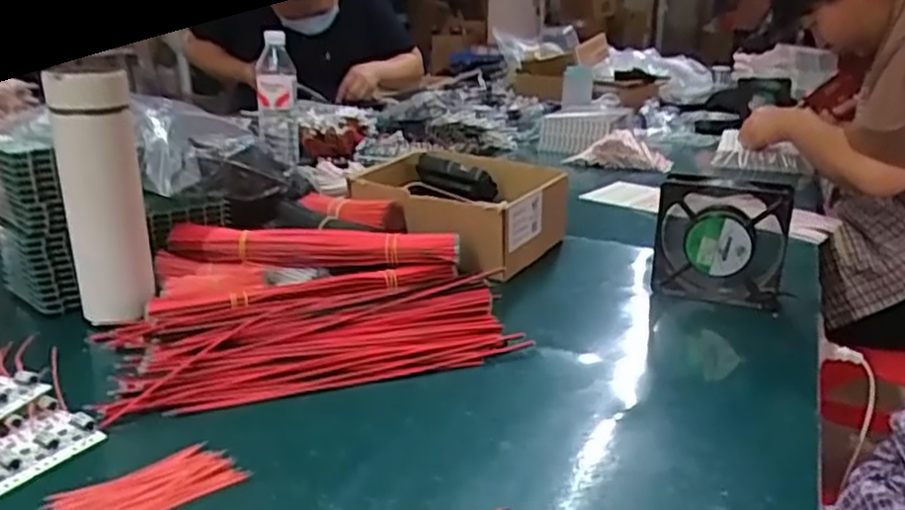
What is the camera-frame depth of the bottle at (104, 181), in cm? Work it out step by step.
Edge pixels: (83, 71), (125, 323)
Actual size parallel to the image plane ~ 23.5 cm
Size in the image = sqrt((125 - 83)**2 + (323 - 71)**2) = 255 px
Focal length ~ 700 px
Depth = focal length * actual size / size in the image = 700 * 23.5 / 255 = 64.5 cm
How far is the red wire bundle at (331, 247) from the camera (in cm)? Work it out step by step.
Edge pixels: (168, 242), (459, 255)
Actual size parallel to the image plane ~ 30.1 cm
Size in the image = sqrt((459 - 168)**2 + (255 - 242)**2) = 291 px
Depth = focal length * actual size / size in the image = 700 * 30.1 / 291 = 72.4 cm
